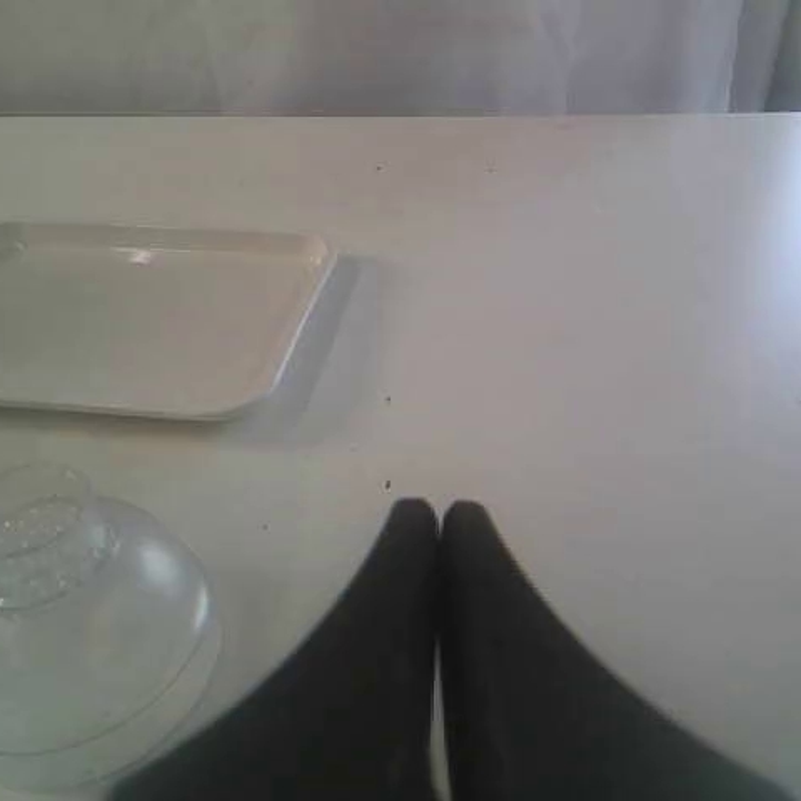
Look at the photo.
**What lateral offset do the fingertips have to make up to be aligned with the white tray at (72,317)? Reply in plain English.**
Close to 193 millimeters left.

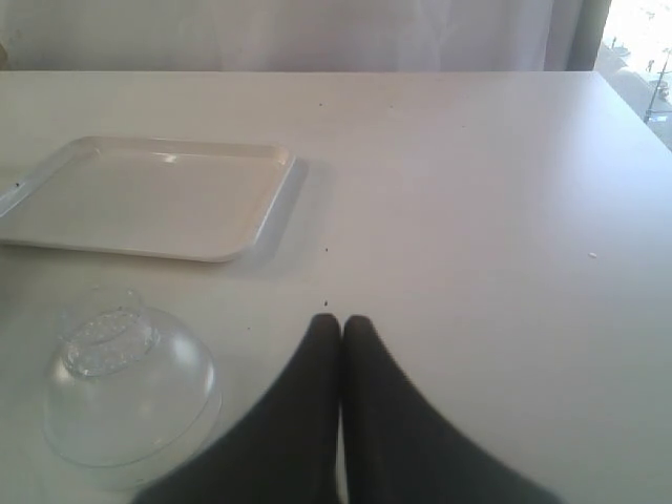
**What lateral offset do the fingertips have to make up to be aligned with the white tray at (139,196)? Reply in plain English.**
Close to 170 millimeters left.

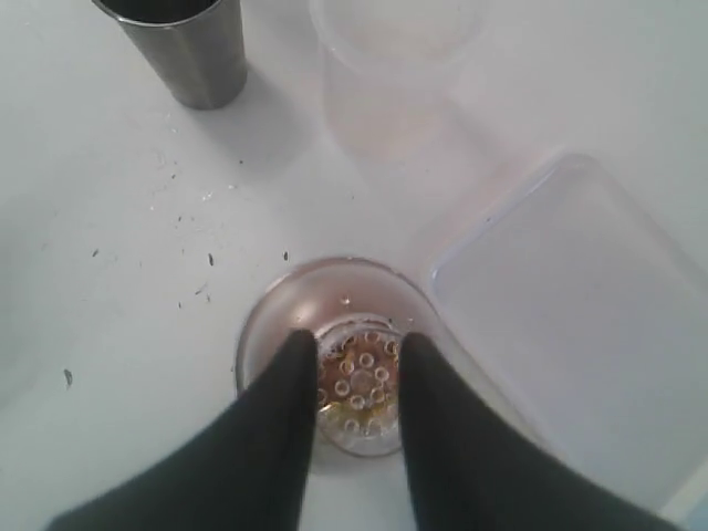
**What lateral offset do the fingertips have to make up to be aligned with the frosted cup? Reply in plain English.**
Close to 24 millimeters right.

